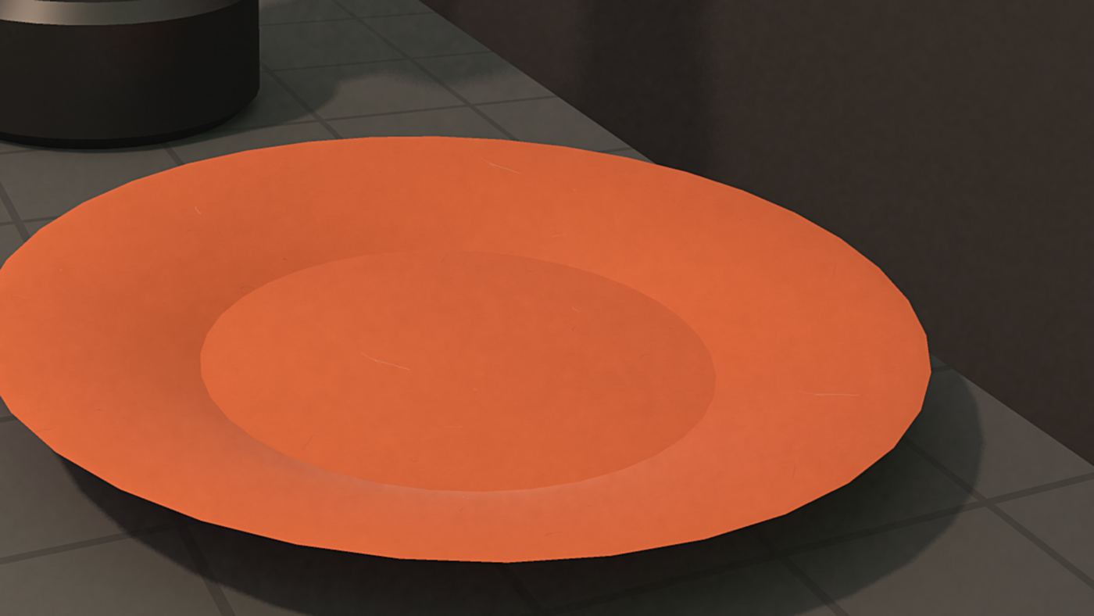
Find the distance between the plate at <456, 349> and the camera.
=> I'd say 302 millimetres.
Okay, pixel <323, 112> versus pixel <752, 264>: which one's closer to the camera?
=> That's pixel <752, 264>.
Need depth of pixel <635, 370> from the camera.
=> Pixel <635, 370> sits about 299 millimetres away.
What's the depth to pixel <8, 256>?
=> 335 millimetres or so.
Estimate how far from the lens pixel <344, 286> is.
=> Looks like 323 millimetres.
Quick one: depth of pixel <728, 5>?
=> Approximately 527 millimetres.
